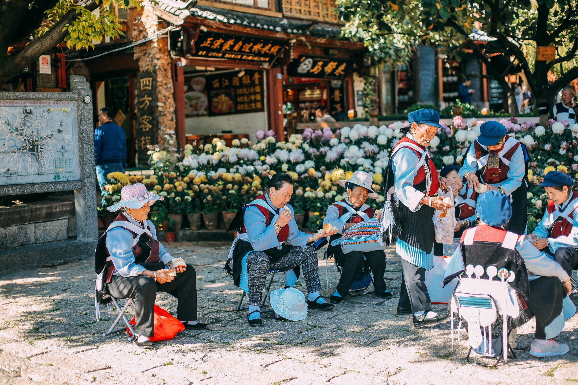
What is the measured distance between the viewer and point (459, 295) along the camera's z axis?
159 inches

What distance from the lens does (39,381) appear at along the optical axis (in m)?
4.00

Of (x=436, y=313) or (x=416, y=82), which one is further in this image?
(x=416, y=82)

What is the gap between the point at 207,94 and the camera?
1620cm

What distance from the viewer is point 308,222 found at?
8641 mm

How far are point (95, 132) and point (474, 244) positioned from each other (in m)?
7.44

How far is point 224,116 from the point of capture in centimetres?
1587

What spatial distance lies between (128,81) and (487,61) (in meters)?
8.00

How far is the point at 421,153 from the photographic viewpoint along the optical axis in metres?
4.86

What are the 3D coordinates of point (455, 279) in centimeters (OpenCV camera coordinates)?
(147, 77, 520)

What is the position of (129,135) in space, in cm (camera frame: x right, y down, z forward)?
(-386, -138, 1427)

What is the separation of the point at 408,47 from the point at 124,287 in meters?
14.3

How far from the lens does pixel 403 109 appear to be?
65.8 feet

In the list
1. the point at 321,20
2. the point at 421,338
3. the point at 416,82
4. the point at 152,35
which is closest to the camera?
the point at 421,338

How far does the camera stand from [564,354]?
4.20m

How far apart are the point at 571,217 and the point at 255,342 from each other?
292 cm

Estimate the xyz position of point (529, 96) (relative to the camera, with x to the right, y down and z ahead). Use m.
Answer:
(7.37, -2.93, 18.08)

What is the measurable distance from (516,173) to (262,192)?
168 inches

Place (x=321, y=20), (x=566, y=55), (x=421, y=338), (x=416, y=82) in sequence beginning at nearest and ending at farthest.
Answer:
(x=421, y=338), (x=566, y=55), (x=321, y=20), (x=416, y=82)

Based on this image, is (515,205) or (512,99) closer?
(515,205)

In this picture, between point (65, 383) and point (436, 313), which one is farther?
point (436, 313)

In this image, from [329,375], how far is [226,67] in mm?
10902

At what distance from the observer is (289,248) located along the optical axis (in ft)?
18.2
